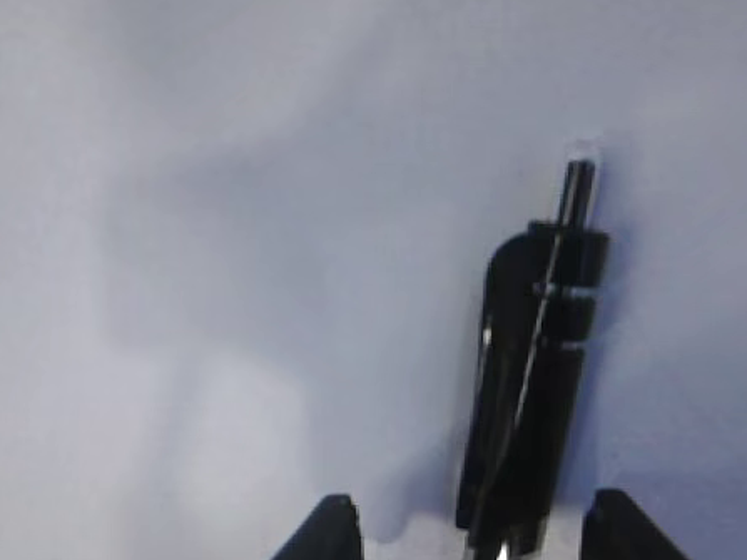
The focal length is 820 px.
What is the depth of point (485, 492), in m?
0.120
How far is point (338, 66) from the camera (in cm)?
12.0
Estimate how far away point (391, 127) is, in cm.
12.0
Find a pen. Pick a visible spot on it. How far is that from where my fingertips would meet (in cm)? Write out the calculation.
Where the fingertips would meet: at (465, 516), depth ≈ 12.1 cm
Pen: at (518, 477), depth ≈ 11.9 cm
Ahead = object depth − fingertip depth = 11.9 − 12.1 = -0.2 cm
Right of the fingertips ≈ 0.8 cm
Down from the fingertips ≈ -0.6 cm
Straight-line distance = √(ahead² + right² + down²) = √((-0.2)² + 0.8² + (-0.6)²) = 1.0 cm
